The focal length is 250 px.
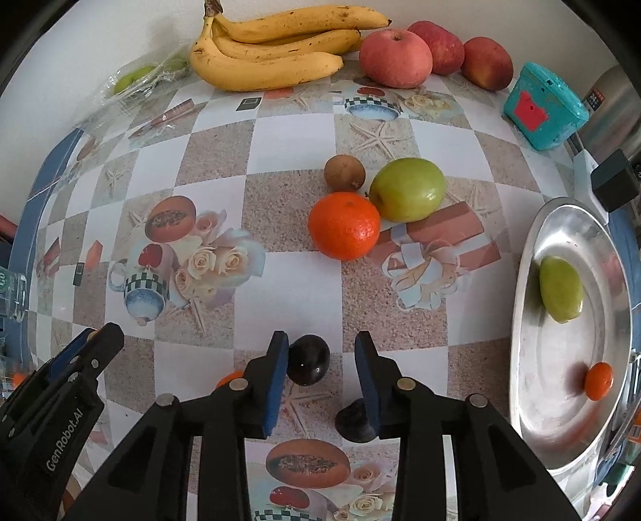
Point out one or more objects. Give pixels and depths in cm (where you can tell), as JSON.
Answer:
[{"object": "small brown fruit", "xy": [344, 172], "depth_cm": 13.6}, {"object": "dark plum-like fruit", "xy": [308, 359], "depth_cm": 11.5}, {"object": "green apple", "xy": [407, 189], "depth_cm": 12.1}, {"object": "bananas", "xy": [277, 48]}, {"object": "green fruit", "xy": [560, 289]}, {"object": "mandarin", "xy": [344, 225], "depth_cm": 12.0}]

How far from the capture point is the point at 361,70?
0.196 metres

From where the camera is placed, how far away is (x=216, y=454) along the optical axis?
4.7 cm

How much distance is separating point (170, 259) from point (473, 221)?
221mm

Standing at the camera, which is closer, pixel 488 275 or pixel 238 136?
pixel 488 275

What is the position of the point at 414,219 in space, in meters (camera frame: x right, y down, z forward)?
(0.055, -0.033, 0.133)

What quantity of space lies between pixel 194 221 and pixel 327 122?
0.129 metres

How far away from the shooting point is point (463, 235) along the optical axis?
0.147 metres

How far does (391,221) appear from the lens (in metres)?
0.139

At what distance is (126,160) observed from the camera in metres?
0.181

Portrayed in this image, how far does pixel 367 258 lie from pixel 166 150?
20.8 cm

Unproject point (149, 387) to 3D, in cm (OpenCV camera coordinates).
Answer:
(-12.4, 8.2, 13.4)

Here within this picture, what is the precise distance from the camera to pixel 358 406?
0.114 m

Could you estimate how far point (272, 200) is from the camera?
0.159 m

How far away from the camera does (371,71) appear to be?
6.67 inches

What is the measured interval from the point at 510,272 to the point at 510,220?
0.043m

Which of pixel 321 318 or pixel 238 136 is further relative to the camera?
pixel 238 136

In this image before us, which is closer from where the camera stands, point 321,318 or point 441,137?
point 321,318
